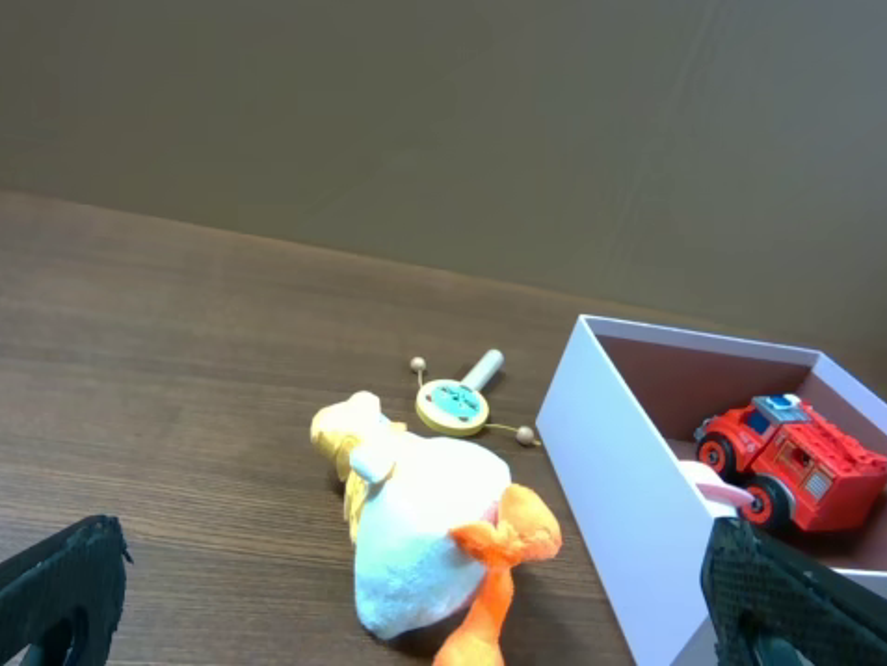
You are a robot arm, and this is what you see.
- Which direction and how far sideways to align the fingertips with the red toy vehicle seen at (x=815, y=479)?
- Right by 23.3 centimeters
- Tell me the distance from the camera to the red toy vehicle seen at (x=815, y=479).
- 35.1 centimeters
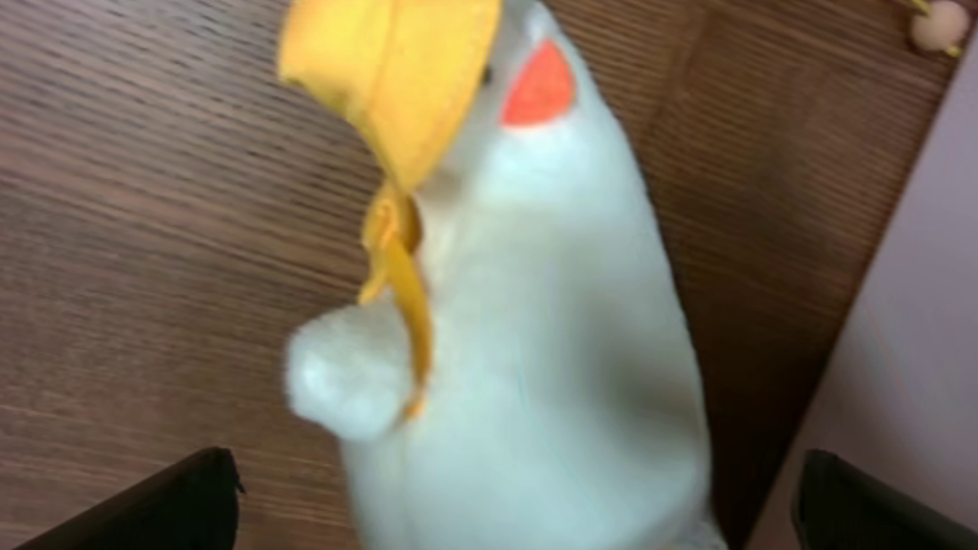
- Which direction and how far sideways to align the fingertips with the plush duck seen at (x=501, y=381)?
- Left by 0.2 centimeters
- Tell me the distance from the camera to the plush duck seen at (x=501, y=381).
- 9.1 centimeters
